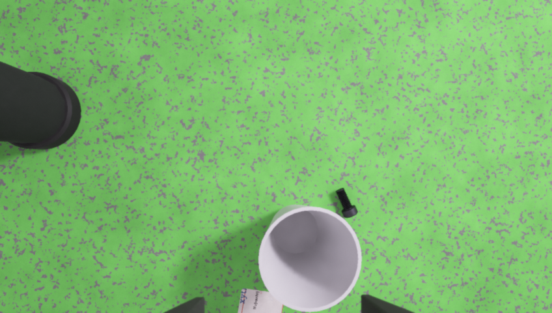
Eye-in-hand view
How much distance separates the camera from the bolt seen at (346, 204)? Answer in a sentence. The bolt seen at (346, 204) sits about 0.349m away.
distance camera the cup seen at (309, 258)
Tell me briefly. Roughly 0.332m.
How much is the distance from the bolt seen at (346, 204) to pixel (193, 49)? Answer in a sentence. The distance is about 0.271m.
What depth does the camera see pixel (523, 220) at? Answer in a sentence. I'd say 0.374m.
